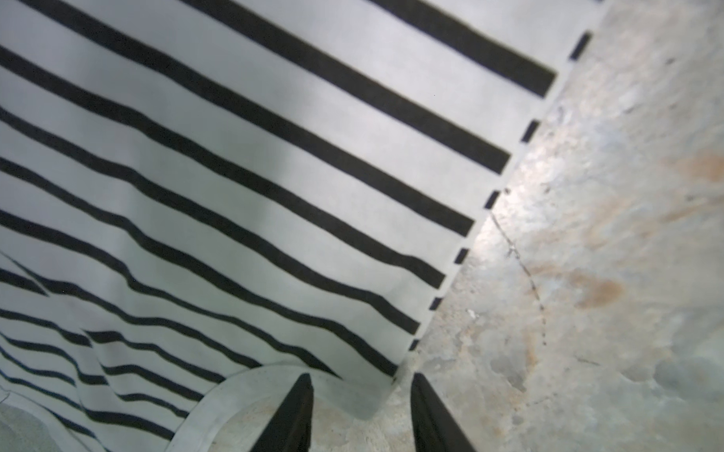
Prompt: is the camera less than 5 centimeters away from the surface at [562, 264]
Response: no

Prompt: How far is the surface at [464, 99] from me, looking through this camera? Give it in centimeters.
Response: I'd say 6.8 centimeters.

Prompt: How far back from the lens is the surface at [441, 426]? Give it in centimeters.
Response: It's 6.7 centimeters away.

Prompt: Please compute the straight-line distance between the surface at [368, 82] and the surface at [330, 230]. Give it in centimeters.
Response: About 4.3 centimeters, straight-line.

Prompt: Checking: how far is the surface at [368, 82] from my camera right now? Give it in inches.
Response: The surface at [368, 82] sits about 2.7 inches away.

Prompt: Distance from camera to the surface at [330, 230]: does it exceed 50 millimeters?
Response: yes

